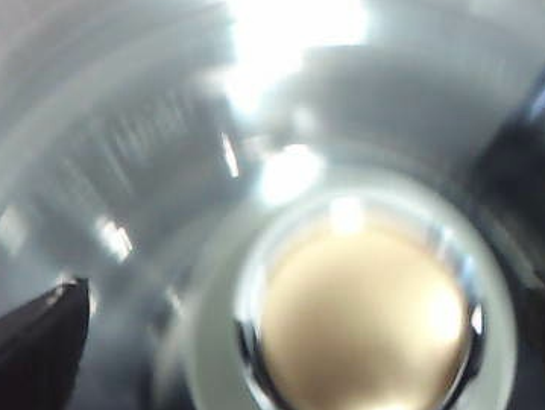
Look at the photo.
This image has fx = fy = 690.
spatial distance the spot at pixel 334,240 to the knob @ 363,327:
0.7 inches
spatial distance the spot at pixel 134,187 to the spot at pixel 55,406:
4.5 inches
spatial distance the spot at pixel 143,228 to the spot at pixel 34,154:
1.7 inches
